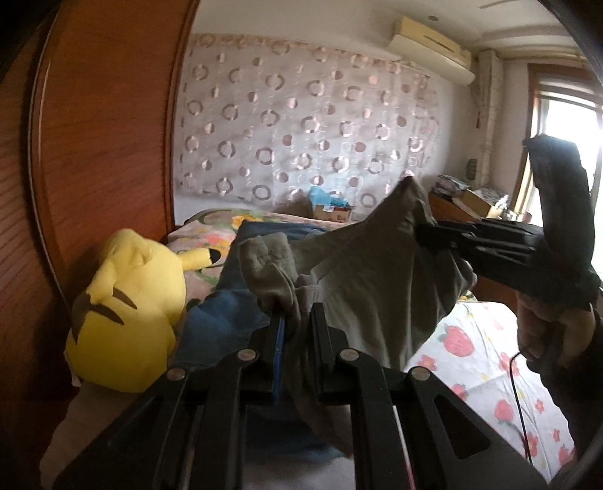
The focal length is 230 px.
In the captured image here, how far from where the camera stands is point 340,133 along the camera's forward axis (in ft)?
5.668

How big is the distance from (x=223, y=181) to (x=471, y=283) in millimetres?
1953

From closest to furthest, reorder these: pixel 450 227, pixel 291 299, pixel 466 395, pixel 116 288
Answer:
pixel 291 299 → pixel 450 227 → pixel 466 395 → pixel 116 288

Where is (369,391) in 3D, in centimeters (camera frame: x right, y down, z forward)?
(2.0, 4.0, 5.6)

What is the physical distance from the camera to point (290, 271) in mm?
124

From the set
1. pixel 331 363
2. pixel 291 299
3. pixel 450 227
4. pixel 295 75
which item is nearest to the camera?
pixel 331 363

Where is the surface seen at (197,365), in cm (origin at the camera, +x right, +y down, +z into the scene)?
(-7.5, 8.3, 14.4)

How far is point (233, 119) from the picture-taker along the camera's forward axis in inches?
62.53

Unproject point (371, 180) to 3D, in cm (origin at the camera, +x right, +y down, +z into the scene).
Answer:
(62.9, -63.3, 191.8)

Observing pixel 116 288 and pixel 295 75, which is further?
pixel 295 75

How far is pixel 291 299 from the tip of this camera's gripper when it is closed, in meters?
0.026

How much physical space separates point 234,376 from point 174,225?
1173mm

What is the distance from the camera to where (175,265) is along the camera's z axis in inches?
19.98

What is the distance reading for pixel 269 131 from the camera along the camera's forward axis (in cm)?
167.0

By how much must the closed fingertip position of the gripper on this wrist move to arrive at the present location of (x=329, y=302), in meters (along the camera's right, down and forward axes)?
(0.018, -0.004, 0.006)

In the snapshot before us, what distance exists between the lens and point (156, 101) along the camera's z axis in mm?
628

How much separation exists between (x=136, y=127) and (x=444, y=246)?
88.5 centimetres

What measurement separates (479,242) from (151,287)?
532 millimetres

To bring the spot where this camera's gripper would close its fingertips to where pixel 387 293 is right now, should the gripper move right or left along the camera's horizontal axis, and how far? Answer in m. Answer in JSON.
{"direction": "right", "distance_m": 0.061}

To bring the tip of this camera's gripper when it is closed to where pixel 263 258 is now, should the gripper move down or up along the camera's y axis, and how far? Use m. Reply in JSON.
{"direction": "up", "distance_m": 0.031}

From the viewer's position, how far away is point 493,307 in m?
0.387

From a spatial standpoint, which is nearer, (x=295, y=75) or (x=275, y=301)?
(x=275, y=301)

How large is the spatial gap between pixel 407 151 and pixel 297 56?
125.5 centimetres

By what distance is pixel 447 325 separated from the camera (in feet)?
1.088

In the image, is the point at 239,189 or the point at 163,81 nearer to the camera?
the point at 163,81

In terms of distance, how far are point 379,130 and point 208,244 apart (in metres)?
1.663

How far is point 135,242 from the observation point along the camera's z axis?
39.8cm
